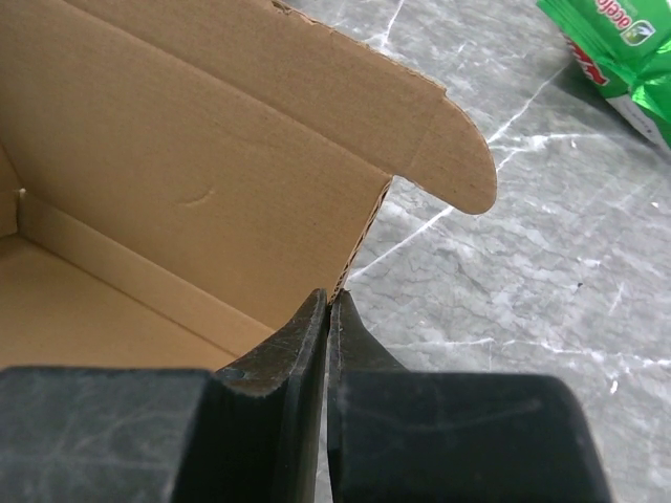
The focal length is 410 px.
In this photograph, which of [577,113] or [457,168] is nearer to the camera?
[457,168]

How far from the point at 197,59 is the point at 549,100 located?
1.034ft

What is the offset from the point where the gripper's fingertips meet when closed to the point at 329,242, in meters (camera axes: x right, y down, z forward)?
(0.000, -0.021, 0.007)

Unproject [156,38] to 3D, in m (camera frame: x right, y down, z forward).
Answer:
(-0.060, -0.068, 0.131)

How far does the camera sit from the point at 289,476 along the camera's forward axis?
65mm

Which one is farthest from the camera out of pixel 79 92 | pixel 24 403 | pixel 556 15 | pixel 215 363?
pixel 556 15

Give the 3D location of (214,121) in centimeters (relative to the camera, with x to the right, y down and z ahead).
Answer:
(-4.5, -4.4, 14.2)

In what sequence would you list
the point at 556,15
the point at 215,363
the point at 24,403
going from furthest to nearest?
the point at 556,15 → the point at 215,363 → the point at 24,403

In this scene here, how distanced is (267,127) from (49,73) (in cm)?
10.4

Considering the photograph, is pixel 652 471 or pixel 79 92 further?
pixel 652 471

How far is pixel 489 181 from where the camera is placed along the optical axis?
10.9 cm

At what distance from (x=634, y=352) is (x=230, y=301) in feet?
0.85

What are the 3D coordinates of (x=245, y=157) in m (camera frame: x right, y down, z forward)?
(-0.035, -0.033, 0.146)

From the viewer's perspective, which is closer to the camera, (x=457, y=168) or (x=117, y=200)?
(x=457, y=168)

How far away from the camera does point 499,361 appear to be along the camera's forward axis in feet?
0.84

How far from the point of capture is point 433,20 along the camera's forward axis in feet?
1.19

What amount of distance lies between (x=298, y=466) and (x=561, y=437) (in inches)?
1.87

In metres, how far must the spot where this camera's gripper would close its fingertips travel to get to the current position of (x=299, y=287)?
0.04

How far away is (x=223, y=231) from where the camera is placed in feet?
0.59

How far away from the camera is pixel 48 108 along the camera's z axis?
17.8cm

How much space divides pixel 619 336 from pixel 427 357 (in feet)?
0.44

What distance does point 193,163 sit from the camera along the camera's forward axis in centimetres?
16.1

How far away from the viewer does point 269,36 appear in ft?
0.37

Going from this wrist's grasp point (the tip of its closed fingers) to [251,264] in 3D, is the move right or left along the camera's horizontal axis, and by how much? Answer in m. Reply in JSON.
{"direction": "left", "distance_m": 0.037}

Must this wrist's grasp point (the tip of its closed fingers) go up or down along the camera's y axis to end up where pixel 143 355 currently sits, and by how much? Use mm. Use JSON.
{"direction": "down", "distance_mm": 40}

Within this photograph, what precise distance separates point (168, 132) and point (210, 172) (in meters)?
0.02

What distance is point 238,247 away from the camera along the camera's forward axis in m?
0.18
